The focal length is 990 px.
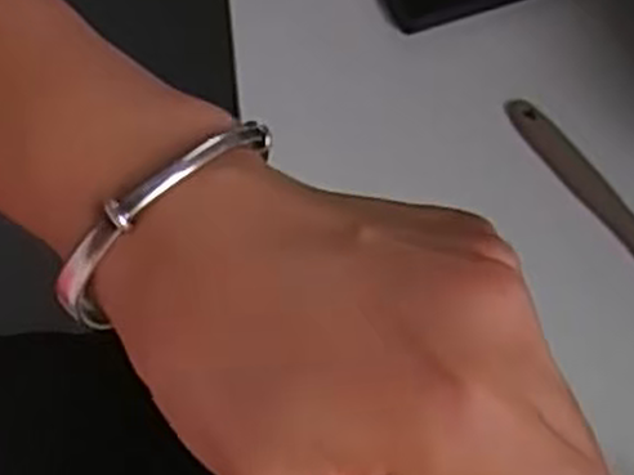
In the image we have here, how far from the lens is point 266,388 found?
199 millimetres

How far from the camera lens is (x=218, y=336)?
20.4cm

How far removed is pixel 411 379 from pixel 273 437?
3.2cm

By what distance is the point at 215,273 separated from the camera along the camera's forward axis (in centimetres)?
20.8

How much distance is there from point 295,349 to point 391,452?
0.089 ft

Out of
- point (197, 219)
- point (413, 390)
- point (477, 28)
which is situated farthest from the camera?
point (477, 28)

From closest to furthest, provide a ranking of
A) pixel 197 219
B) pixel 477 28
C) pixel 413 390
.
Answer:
pixel 413 390 < pixel 197 219 < pixel 477 28

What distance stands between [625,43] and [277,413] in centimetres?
30.8

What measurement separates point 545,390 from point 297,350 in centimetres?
5.1

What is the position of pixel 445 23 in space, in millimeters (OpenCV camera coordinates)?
(59, -98, 454)

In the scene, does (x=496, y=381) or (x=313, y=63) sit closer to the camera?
(x=496, y=381)

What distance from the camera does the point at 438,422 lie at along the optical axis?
0.187 meters

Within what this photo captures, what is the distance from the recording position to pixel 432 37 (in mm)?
454

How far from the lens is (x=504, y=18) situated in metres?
0.461

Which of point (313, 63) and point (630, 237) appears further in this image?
point (313, 63)

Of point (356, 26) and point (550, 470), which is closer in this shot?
point (550, 470)

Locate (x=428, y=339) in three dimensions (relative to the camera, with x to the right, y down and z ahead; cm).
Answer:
(2.1, 2.0, 19.2)

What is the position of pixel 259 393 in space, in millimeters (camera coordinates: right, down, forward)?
(-12, 31, 200)

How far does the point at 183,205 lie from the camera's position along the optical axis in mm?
213

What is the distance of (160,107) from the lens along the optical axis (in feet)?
0.772

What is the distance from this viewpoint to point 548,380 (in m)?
0.205

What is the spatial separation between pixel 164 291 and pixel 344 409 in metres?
0.046
